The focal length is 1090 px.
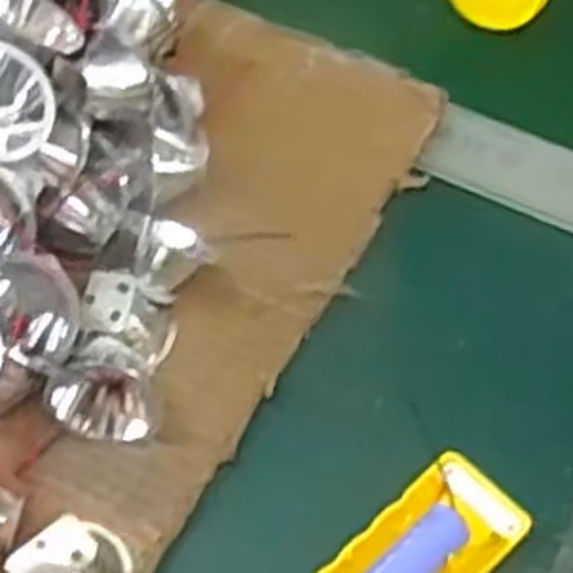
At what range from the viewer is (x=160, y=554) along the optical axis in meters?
0.404

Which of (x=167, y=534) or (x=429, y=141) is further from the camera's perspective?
(x=429, y=141)

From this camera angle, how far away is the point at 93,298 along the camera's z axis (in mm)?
436

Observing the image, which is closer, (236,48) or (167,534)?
(167,534)

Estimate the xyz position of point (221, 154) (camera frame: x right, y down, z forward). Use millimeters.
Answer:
(-30, -60, 501)

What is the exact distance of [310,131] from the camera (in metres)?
0.507

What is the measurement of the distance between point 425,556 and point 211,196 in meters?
0.194

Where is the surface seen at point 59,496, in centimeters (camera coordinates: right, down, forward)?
(-8.5, 7.9, 41.6)

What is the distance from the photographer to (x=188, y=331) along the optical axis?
452 mm

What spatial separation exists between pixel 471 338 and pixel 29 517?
0.621ft

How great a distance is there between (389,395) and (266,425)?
2.02 inches

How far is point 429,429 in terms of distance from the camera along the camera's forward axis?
0.432m

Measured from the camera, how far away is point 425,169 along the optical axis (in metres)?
0.493

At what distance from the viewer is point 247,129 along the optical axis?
0.509 metres

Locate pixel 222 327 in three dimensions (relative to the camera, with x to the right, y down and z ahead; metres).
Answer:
(-0.026, 0.017, 0.453)

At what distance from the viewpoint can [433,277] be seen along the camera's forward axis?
18.37 inches

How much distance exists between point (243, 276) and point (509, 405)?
125mm

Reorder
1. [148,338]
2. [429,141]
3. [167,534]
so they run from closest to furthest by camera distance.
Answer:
1. [167,534]
2. [148,338]
3. [429,141]

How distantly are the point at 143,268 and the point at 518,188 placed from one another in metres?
0.173

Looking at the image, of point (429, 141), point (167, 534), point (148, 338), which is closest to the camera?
point (167, 534)

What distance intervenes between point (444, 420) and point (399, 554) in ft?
0.243

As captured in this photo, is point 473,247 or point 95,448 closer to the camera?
point 95,448

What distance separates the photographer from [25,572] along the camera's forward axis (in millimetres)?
376
